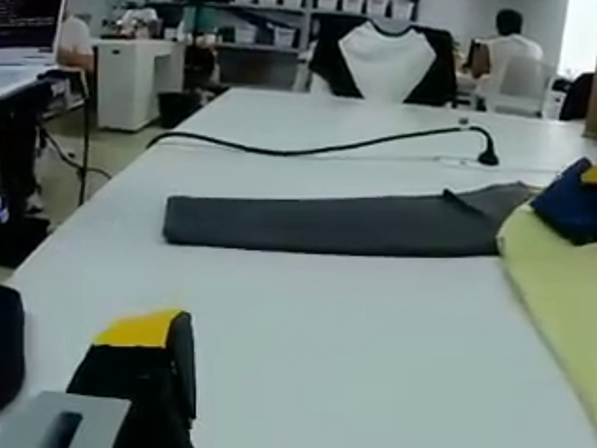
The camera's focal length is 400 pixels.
Give an estimate of the distance between the spot at column 326, row 32 and the spot at column 494, row 49. In centimeters, please.
189.5
Pick the farther one: the spot at column 113, row 119 or the spot at column 326, row 32.
spot at column 113, row 119
How far off is the spot at column 307, row 413 from whoever took this picture? In centimeters, please.
19.2
